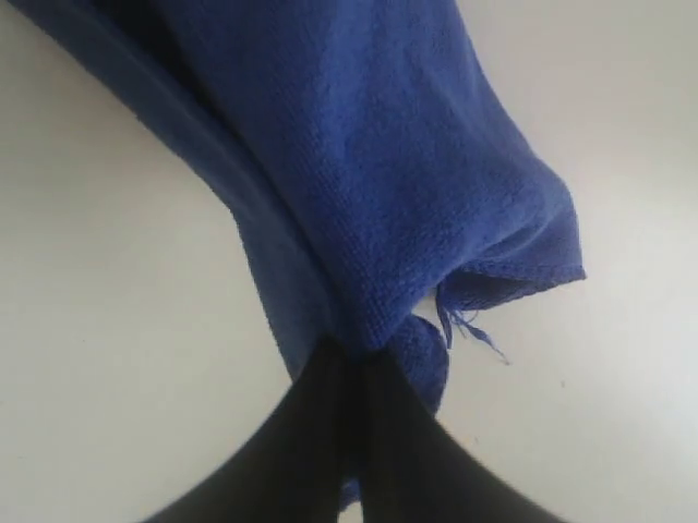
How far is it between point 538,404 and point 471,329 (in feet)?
0.189

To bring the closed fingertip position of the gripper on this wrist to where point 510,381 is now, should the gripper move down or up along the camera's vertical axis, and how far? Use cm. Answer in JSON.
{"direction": "down", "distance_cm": 3.5}

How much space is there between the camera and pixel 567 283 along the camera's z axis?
249 millimetres

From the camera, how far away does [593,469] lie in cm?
28.3

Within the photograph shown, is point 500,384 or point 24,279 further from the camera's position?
point 500,384

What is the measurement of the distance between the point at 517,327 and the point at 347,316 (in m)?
0.163

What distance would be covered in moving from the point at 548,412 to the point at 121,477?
0.644 ft

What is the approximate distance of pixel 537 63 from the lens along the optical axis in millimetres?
218

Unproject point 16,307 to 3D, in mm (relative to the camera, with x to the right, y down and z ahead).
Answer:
(-119, 25, 196)

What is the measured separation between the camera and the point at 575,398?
0.878 feet

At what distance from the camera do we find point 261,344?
0.222 metres

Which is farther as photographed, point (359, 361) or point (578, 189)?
point (578, 189)

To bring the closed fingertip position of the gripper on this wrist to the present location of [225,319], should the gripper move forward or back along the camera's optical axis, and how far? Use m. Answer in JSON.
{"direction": "forward", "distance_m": 0.095}

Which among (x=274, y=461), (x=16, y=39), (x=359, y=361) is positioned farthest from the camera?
(x=16, y=39)

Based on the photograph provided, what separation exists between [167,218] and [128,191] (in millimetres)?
16

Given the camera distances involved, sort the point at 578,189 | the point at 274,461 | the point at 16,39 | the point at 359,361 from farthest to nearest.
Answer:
the point at 578,189, the point at 16,39, the point at 359,361, the point at 274,461

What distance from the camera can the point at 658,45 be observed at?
22.9 centimetres

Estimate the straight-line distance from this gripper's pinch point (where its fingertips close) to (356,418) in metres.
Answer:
0.020

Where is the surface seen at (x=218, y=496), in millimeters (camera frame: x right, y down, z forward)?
(-15, 30, 62)

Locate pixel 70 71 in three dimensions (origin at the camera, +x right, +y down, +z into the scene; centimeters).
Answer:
(-9.3, -5.6, 18.1)

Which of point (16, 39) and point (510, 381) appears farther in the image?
point (510, 381)

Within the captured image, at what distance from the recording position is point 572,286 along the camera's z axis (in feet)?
0.821

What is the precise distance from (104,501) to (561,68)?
258mm

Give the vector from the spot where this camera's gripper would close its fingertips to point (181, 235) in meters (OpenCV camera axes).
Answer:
(-0.062, -0.033, 0.083)

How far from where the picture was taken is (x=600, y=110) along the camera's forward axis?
0.230 meters

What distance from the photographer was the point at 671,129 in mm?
241

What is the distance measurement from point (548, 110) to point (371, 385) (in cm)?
17.3
